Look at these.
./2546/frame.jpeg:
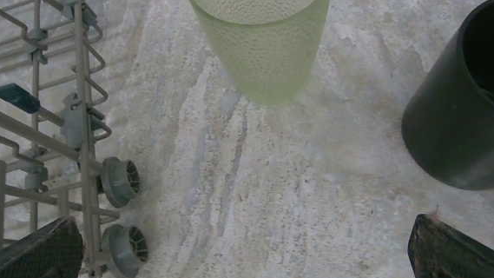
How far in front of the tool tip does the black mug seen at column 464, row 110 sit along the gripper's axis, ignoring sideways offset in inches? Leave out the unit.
3.0
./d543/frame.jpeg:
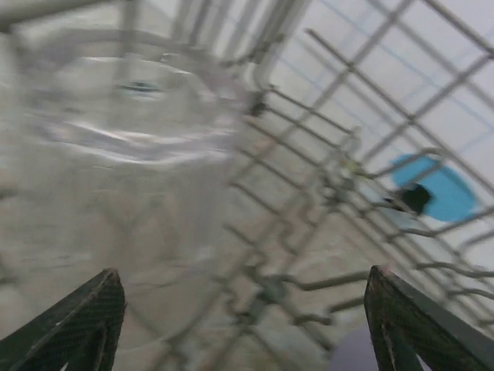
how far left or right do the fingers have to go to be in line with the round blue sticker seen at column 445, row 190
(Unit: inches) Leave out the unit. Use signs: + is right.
7.8
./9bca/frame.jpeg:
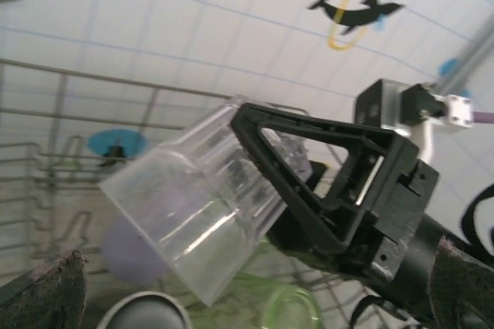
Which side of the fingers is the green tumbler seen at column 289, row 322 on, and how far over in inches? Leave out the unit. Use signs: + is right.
1.1
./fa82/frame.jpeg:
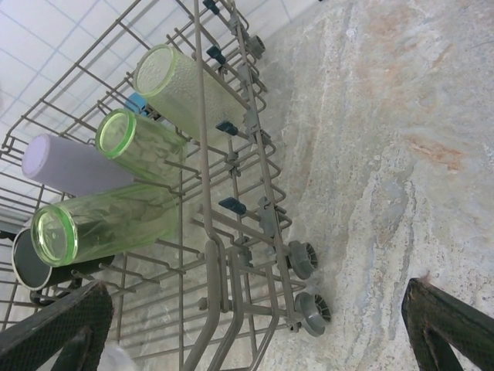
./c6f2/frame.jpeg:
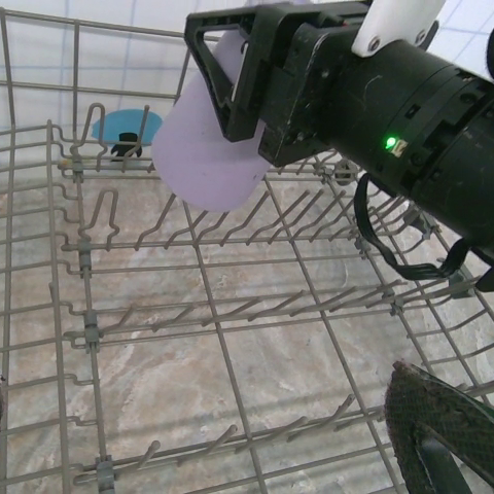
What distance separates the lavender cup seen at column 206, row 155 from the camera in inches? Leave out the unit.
10.2
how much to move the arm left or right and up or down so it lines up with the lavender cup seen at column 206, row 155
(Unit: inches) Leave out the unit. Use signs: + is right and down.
0.3, -0.3
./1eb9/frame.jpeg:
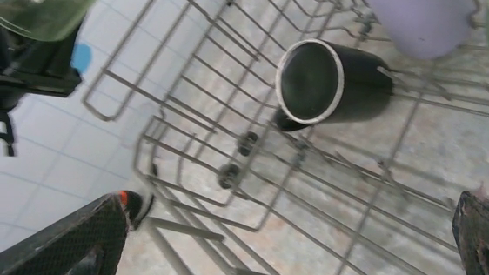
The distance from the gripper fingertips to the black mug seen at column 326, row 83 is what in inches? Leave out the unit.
8.6
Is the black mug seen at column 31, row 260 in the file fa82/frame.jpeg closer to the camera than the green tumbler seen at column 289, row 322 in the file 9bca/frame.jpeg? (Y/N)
N
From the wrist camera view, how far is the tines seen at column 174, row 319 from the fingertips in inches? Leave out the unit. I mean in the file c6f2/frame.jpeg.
11.2
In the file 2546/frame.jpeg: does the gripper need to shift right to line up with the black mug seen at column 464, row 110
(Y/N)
Y
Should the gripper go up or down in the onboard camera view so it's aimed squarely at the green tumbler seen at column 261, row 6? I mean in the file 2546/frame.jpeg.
up
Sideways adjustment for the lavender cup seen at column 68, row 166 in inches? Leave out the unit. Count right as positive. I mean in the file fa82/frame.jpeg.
-9.2
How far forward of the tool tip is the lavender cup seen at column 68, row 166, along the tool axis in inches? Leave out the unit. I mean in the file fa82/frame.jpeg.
10.9
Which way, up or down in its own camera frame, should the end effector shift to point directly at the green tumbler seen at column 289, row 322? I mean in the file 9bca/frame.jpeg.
down
